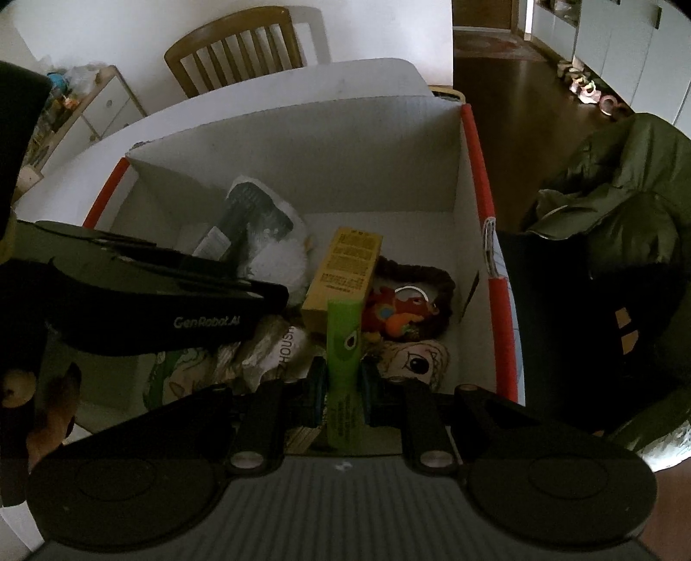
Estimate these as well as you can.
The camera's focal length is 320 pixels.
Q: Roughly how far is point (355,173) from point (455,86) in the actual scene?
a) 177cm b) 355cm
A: a
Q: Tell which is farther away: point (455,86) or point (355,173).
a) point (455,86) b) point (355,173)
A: a
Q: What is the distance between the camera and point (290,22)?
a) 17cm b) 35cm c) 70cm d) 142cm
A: c
